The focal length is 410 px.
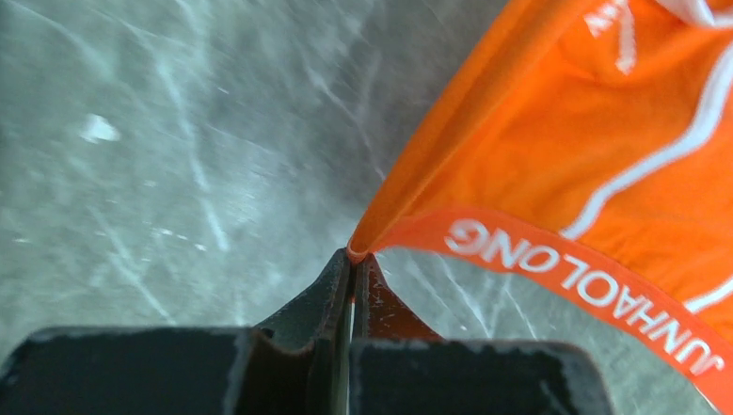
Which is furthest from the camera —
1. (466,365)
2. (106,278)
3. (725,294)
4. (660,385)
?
(660,385)

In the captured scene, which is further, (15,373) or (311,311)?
(311,311)

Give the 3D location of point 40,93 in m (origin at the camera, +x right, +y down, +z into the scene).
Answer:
(-0.125, -0.044, 0.157)

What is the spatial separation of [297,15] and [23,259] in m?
0.159

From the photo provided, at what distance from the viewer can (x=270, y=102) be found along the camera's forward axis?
16.5 centimetres

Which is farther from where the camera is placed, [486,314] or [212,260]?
[486,314]

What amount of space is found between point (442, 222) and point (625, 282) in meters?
0.102

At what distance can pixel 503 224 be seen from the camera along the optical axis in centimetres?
18.7

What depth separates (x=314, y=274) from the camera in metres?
0.194

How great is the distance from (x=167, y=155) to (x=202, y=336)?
0.155 meters

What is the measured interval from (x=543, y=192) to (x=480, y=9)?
81 millimetres

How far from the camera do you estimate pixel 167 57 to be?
0.156 metres

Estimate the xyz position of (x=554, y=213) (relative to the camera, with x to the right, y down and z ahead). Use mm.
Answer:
(86, 3, 183)

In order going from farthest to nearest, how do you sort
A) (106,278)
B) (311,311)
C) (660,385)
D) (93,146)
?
1. (660,385)
2. (106,278)
3. (93,146)
4. (311,311)

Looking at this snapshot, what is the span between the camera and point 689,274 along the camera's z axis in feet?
0.662

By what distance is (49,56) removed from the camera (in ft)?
0.501

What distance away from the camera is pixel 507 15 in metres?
0.154

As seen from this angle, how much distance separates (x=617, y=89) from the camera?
0.164 m

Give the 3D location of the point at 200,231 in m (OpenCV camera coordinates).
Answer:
(-0.074, 0.011, 0.182)

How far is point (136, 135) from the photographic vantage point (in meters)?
0.165

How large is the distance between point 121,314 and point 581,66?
0.761ft

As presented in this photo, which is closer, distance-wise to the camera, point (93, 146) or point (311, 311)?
point (311, 311)

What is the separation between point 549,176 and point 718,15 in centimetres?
8.5
